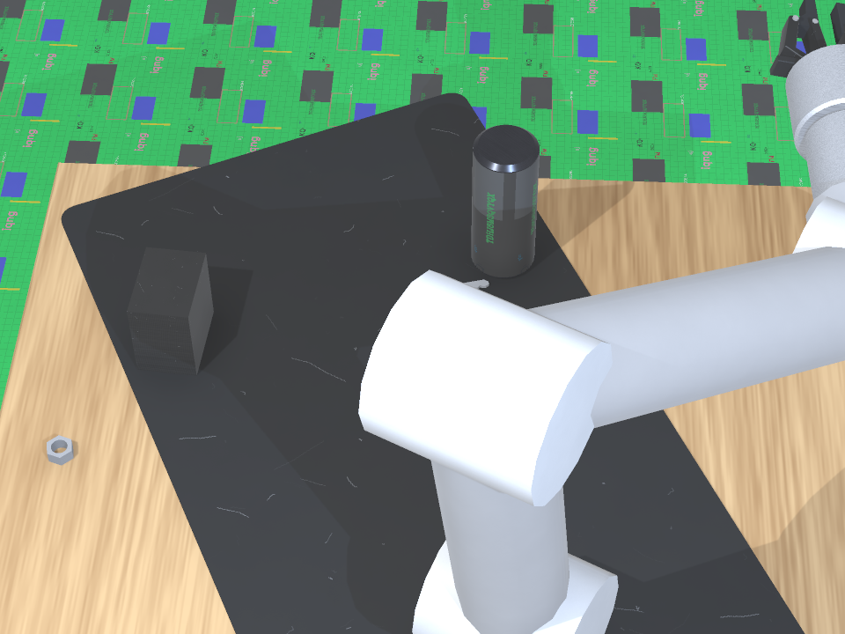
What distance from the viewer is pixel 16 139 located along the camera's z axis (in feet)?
9.98

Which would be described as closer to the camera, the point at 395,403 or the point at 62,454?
the point at 395,403

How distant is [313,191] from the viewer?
5.827 feet

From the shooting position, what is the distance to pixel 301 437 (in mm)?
1605

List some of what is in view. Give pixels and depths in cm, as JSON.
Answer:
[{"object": "can", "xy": [504, 200], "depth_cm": 163.3}]

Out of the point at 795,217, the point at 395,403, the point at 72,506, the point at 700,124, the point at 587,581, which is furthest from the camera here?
the point at 700,124

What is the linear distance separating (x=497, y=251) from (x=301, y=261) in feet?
0.56

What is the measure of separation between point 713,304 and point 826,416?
0.45 metres

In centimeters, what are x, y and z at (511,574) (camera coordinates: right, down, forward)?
(5.4, 15.6, 124.2)

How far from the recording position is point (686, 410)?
162.2 centimetres

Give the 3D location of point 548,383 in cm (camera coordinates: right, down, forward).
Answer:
(6.5, 3.4, 106.3)

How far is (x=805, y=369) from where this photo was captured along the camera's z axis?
50.04 inches

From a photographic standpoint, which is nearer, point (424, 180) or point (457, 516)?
point (457, 516)

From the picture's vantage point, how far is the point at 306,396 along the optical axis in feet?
5.35

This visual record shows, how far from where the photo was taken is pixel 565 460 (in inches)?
44.07

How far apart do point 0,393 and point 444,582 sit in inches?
59.32

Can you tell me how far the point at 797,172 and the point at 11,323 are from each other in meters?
1.14

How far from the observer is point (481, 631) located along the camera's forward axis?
4.371 ft
